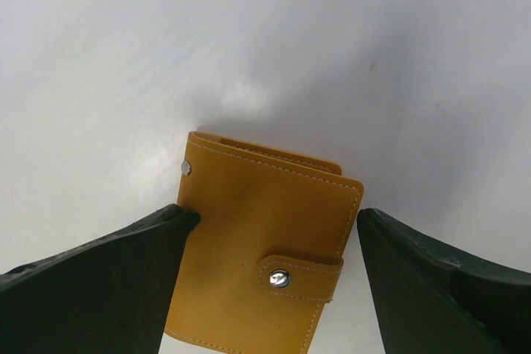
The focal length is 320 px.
I want to know the distance between the gripper fingertips and the card holder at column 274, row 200.
17 mm
sideways offset the shiny metal snap at column 279, row 276 vs gripper
right 3 mm
